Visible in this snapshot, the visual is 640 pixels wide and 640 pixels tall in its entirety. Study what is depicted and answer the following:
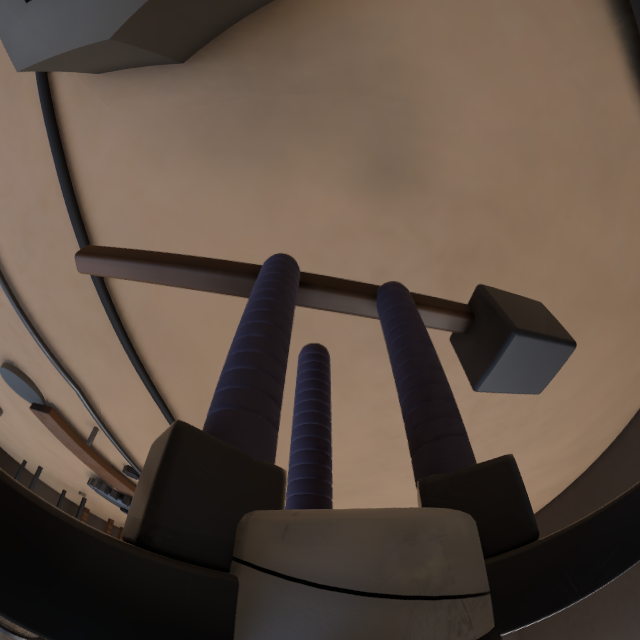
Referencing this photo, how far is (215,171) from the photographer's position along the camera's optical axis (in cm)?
23.4

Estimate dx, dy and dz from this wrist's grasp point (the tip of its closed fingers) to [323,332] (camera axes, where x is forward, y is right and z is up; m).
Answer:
(0.206, 0.000, -0.023)

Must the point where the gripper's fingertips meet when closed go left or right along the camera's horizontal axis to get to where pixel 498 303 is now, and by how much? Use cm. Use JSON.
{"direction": "right", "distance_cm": 7.9}

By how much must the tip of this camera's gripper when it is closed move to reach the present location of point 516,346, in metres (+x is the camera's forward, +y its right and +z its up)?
(-0.036, 0.081, -0.020)

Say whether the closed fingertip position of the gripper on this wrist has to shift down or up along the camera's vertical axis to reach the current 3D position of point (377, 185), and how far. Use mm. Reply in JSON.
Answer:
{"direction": "up", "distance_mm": 117}

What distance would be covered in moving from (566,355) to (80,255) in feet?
0.841

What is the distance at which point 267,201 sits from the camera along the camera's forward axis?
254 millimetres

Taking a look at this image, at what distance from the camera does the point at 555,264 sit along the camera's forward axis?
0.913ft

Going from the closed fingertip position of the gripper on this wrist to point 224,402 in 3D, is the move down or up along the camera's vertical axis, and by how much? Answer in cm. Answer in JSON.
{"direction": "down", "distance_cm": 2.6}

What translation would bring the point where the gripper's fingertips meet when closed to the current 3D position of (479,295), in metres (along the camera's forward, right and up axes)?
(-0.011, 0.076, 0.004)

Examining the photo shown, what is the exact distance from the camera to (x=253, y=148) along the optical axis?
223mm

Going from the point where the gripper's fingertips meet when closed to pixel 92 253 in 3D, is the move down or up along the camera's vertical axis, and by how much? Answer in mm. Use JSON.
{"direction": "up", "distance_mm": 26}

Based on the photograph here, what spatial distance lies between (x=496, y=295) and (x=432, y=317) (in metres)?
0.036

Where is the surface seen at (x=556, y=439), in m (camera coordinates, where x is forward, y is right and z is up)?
(0.574, 0.675, -0.341)

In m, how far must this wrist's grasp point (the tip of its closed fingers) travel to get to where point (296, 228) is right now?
0.155

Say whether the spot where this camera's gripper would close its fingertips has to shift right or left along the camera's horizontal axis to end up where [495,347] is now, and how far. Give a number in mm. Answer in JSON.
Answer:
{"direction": "right", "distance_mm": 74}

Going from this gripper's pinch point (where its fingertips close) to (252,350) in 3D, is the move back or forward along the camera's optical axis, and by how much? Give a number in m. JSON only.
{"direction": "back", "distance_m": 0.070}

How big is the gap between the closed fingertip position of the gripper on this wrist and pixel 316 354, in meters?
0.026

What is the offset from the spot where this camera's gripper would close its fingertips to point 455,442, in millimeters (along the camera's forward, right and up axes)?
(-80, 29, -38)
